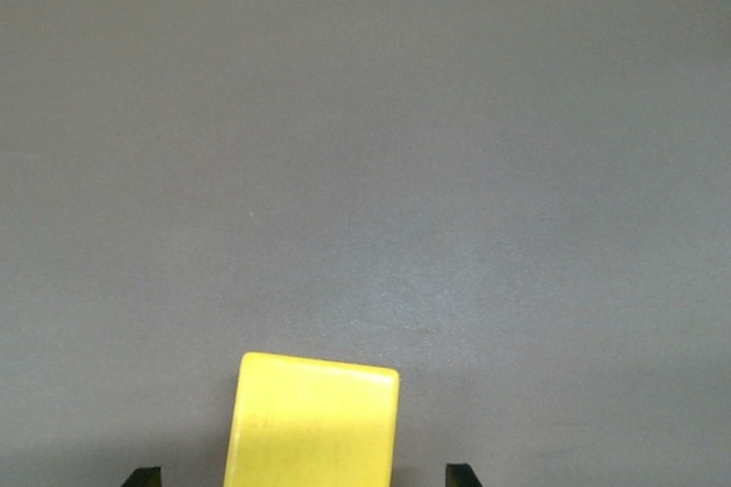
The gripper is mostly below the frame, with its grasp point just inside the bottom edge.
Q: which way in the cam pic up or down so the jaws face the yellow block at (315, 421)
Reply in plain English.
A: The answer is up.
